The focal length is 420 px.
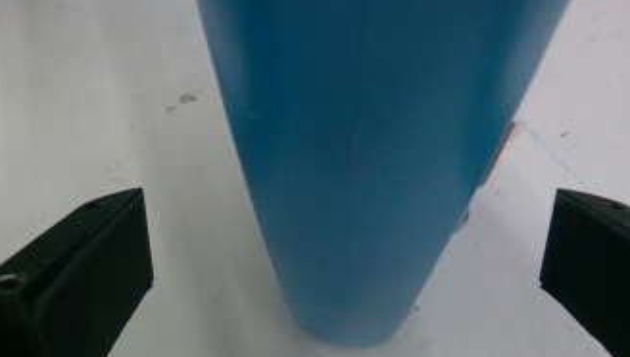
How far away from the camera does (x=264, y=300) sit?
0.540ft

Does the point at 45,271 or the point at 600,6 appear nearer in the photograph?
the point at 45,271

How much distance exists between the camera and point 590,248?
81 mm

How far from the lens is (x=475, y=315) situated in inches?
6.22

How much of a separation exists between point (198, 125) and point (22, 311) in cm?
16.2

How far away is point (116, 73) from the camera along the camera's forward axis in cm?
23.1

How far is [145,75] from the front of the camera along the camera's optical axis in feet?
0.752

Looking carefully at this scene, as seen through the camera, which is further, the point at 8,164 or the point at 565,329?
the point at 8,164

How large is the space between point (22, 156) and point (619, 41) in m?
0.318

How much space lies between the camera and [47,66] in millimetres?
237

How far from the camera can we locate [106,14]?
258 millimetres

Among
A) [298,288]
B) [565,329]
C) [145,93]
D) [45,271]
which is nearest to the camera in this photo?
[45,271]

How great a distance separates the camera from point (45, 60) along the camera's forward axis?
0.240 meters

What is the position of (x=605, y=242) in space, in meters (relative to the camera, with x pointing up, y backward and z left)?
(-0.012, -0.077, -0.054)

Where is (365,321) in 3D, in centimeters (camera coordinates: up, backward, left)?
(-4.4, -13.0, -1.6)

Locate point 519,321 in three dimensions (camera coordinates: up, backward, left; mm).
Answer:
(-53, -156, -76)

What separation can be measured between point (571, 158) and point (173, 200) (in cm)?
18.1

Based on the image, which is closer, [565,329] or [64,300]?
[64,300]

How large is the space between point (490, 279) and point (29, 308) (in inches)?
6.09

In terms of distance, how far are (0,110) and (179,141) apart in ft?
0.347

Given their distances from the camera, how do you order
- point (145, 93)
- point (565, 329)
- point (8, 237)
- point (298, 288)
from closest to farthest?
point (298, 288)
point (565, 329)
point (8, 237)
point (145, 93)

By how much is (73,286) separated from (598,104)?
9.12 inches

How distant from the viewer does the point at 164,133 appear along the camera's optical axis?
8.20 inches
